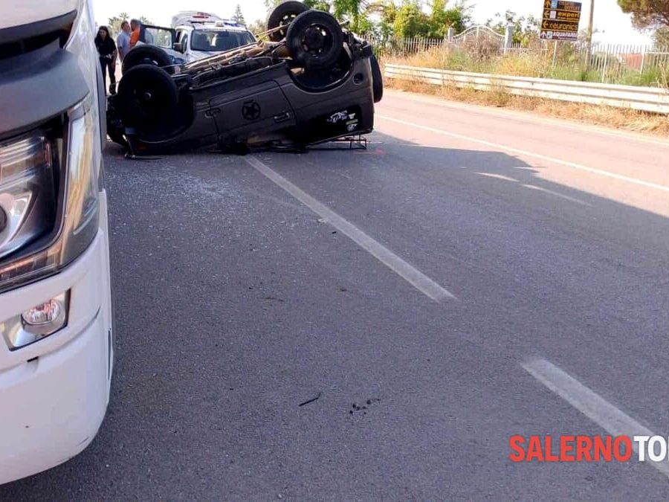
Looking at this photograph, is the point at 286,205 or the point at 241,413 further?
the point at 286,205

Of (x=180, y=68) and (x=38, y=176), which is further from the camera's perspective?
(x=180, y=68)

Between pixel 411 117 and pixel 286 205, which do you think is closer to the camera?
pixel 286 205

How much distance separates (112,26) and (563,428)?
122ft

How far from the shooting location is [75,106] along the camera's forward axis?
211cm

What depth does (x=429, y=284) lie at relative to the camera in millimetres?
5231

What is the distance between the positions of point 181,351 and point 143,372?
314mm

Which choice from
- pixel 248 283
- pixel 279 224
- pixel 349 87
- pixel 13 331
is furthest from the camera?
pixel 349 87

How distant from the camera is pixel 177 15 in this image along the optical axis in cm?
2459

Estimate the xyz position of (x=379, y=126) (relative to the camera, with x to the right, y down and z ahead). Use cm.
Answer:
(85, -236, 1402)

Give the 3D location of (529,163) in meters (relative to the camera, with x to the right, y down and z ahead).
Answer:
(2.67, -1.20, 10.21)

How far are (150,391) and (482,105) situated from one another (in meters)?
18.1

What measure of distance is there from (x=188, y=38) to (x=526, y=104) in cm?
881

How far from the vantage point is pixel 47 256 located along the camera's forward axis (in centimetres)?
199

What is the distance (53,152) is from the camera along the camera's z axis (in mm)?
2044

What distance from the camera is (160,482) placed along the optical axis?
9.60 ft

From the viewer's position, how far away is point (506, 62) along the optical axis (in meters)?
23.7

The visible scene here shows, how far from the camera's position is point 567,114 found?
17.7 m

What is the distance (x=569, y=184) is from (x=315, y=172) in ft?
9.89

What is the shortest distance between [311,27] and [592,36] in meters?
17.2

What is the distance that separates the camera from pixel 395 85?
26665 millimetres

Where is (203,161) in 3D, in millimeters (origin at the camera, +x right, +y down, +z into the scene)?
(-1719, -1168, 9660)

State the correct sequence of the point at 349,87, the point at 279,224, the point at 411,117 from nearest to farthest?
the point at 279,224, the point at 349,87, the point at 411,117
